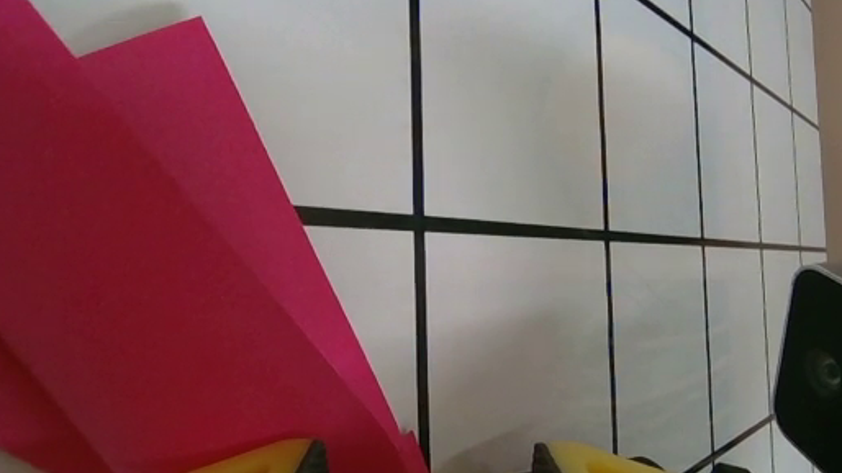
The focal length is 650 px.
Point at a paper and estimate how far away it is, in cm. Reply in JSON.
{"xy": [84, 213], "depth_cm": 9.5}
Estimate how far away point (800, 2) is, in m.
0.508
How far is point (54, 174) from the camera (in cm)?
9.3
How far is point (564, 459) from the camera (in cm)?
8.2
